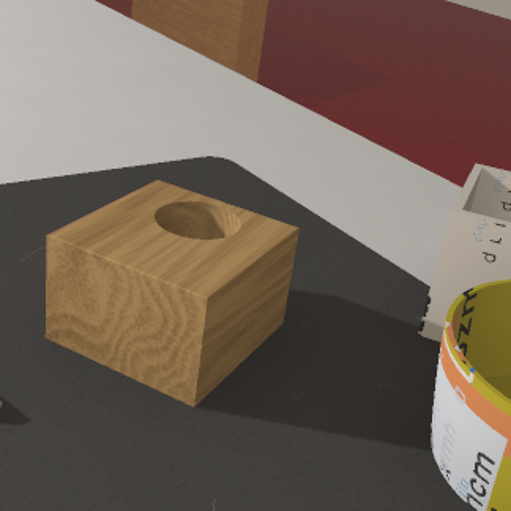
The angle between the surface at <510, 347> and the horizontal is 82°.
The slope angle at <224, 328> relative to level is 90°.
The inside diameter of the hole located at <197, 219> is 3.9 cm.
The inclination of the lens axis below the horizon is 27°.
